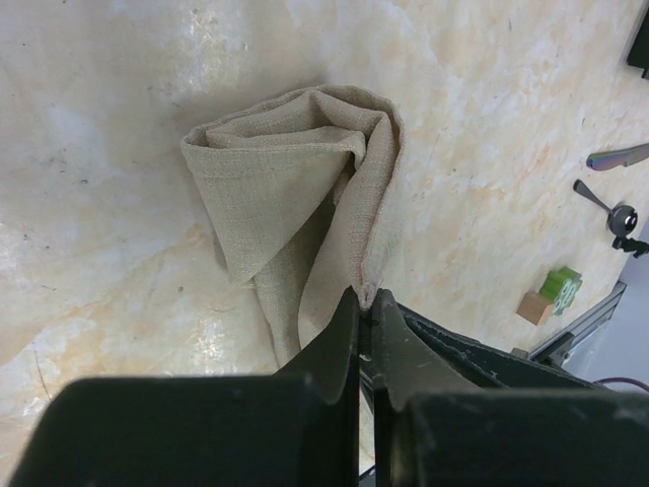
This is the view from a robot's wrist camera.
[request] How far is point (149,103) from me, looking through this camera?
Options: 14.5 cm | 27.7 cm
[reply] 14.5 cm
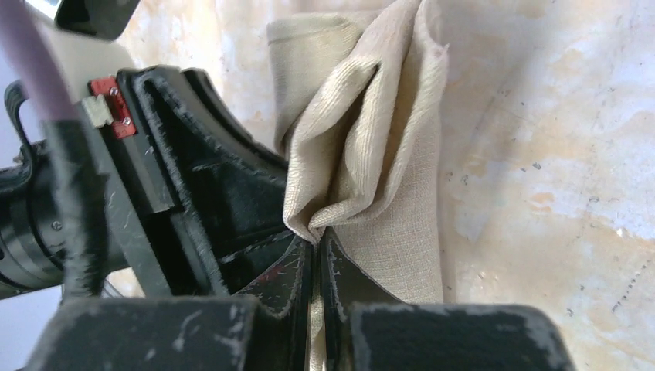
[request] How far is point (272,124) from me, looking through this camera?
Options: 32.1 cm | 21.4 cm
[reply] 21.4 cm
